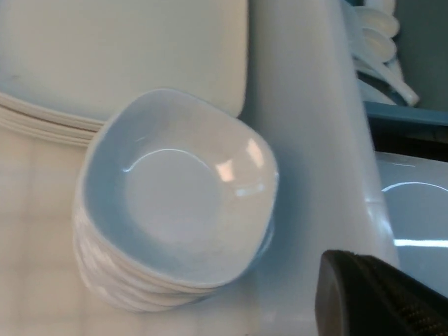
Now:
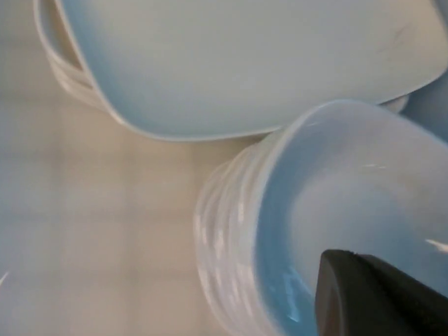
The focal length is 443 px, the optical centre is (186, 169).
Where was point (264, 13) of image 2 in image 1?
[118, 70]
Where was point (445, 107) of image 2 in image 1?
[262, 134]
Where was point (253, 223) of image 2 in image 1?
[86, 170]
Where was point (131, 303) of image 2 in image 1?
[25, 285]
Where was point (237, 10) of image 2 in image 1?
[98, 68]
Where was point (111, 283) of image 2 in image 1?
[8, 270]
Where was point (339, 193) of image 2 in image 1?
[156, 163]
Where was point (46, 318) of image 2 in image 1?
out of view
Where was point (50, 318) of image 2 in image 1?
out of view
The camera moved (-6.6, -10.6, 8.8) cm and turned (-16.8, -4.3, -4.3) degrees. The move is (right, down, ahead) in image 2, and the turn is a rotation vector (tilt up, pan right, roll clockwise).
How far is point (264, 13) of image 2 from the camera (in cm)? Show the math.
In image 1: (118, 70)
Lens distortion: small
Without the rotation = (118, 70) rotated by (16.8, 4.3, 4.3) degrees = (159, -83)
Parallax in x = 159 - 264 = -105 px
Pixels from centre = 159 - 186 = -27 px
Depth = (focal length * move right - pixels from centre * move ahead) / parallax = (443 * (-6.6) - (-27) * 8.8) / (-105) = (-2923.8 - (-237.6)) / (-105) = -2686.2 / (-105) = 25.6 cm
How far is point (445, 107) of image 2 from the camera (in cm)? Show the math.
In image 1: (262, 134)
Lens distortion: small
Without the rotation = (262, 134) rotated by (16.8, 4.3, 4.3) degrees = (311, 2)
Parallax in x = 311 - 445 = -134 px
Pixels from centre = 311 - 186 = 125 px
Depth = (focal length * move right - pixels from centre * move ahead) / parallax = (443 * (-6.6) - 125 * 8.8) / (-134) = (-2923.8 - 1100) / (-134) = -4023.8 / (-134) = 30.0 cm
